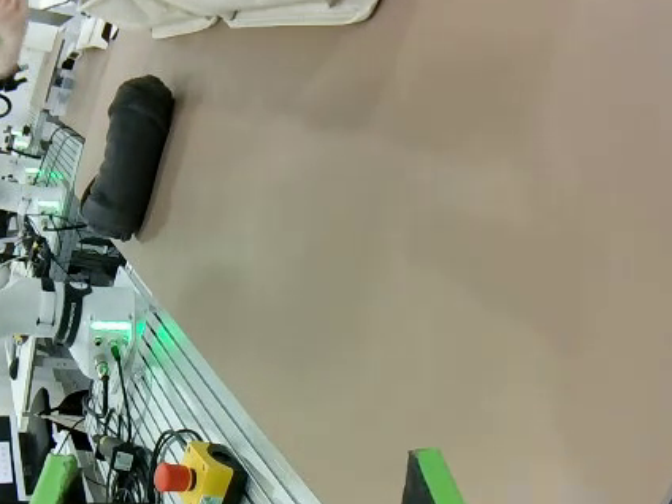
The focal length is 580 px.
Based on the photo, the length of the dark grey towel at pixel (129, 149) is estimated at 217 mm.
